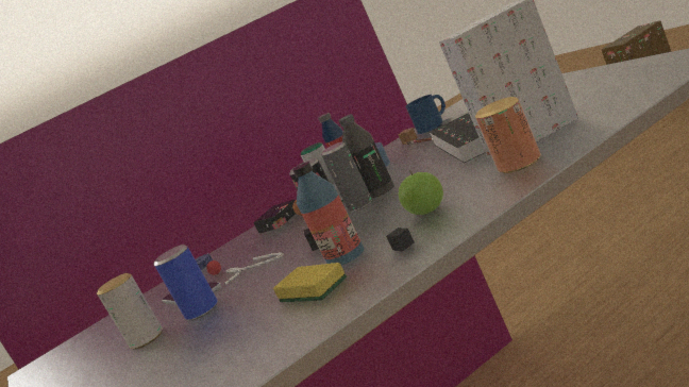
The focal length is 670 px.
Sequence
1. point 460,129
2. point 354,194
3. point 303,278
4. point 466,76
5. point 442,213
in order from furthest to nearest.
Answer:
point 460,129, point 354,194, point 466,76, point 442,213, point 303,278

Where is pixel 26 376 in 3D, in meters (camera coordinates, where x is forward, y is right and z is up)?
(1.303, -0.637, -0.367)

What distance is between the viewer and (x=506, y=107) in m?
1.108

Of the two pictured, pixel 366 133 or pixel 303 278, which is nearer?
pixel 303 278

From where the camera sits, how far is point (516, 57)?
3.963 ft

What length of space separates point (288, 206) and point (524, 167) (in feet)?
1.922

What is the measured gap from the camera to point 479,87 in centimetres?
119.2

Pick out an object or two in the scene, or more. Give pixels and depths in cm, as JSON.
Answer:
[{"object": "bottle", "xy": [366, 157], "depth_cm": 135.1}, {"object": "mug", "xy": [425, 113], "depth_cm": 170.2}, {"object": "can", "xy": [508, 135], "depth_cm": 111.8}]

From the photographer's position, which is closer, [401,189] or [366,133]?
[401,189]

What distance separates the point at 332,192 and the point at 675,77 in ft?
2.142

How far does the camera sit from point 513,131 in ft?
3.662

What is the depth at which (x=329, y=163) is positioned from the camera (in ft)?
4.325

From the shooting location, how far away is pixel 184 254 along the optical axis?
1.147 m

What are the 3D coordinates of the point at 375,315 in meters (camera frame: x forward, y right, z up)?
(0.902, 0.042, -0.163)

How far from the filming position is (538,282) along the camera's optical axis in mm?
2788

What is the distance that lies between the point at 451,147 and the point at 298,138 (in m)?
0.779

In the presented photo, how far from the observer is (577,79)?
5.015ft

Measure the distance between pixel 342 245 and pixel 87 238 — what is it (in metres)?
0.977
